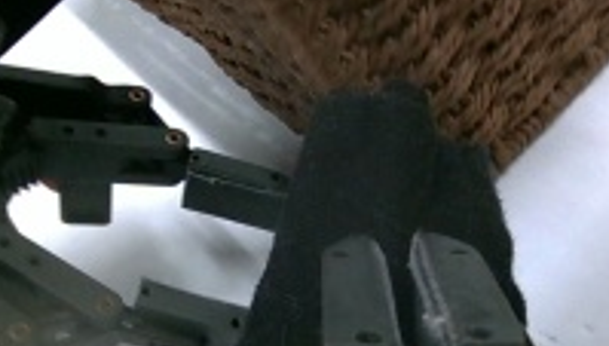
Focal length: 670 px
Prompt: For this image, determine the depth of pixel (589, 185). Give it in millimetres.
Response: 201

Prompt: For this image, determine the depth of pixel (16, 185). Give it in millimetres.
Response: 214

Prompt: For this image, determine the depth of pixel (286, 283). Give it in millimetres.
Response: 108

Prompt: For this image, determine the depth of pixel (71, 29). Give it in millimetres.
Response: 459

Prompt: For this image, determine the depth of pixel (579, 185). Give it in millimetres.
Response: 202

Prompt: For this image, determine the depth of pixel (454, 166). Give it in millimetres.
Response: 136

